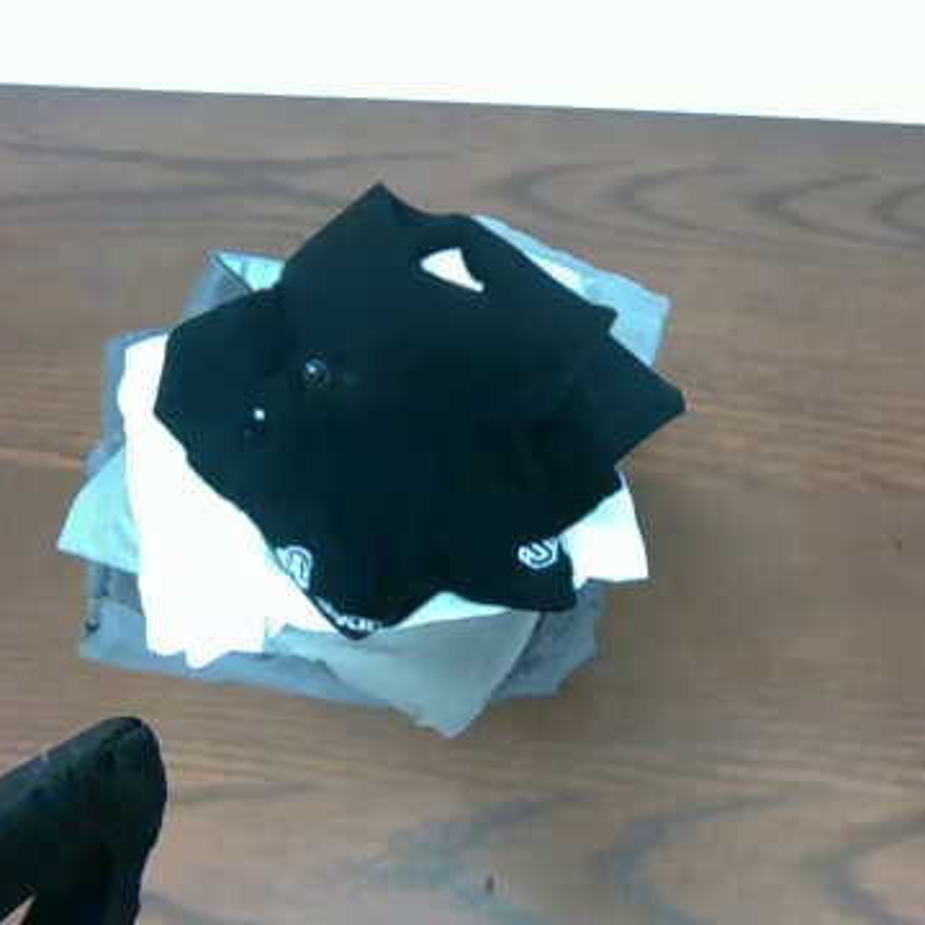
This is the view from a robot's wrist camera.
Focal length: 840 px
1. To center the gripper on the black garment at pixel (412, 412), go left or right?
left
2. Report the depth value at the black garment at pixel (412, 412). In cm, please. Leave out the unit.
37.1
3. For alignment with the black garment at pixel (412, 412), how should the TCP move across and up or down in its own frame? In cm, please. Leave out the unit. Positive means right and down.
[-6.5, 7.1]
